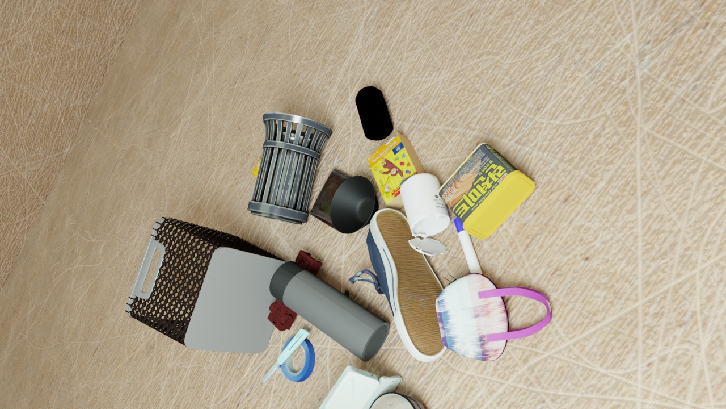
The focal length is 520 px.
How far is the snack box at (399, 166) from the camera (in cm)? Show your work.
Edge pixels: (374, 151), (402, 207)
True span across the line of sight: about 12.6 cm
Apparent span = sqrt((402 - 374)^2 + (207 - 151)^2) = 63 px
Distance = focal length * true span / apparent span = 520 * 12.6 / 63 = 104.0 cm
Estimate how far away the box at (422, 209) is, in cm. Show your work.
Edge pixels: (420, 173), (434, 255)
True span across the line of sight: about 15.2 cm
Apparent span = sqrt((434 - 420)^2 + (255 - 173)^2) = 83 px
Distance = focal length * true span / apparent span = 520 * 15.2 / 83 = 95.2 cm
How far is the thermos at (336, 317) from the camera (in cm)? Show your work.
Edge pixels: (273, 273), (382, 345)
True span across the line of sight: about 25.2 cm
Apparent span = sqrt((382 - 273)^2 + (345 - 273)^2) = 131 px
Distance = focal length * true span / apparent span = 520 * 25.2 / 131 = 100.0 cm
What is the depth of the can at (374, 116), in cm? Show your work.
Edge pixels: (365, 86), (382, 140)
True span across the line of sight: about 12.1 cm
Apparent span = sqrt((382 - 365)^2 + (140 - 86)^2) = 57 px
Distance = focal length * true span / apparent span = 520 * 12.1 / 57 = 110.4 cm
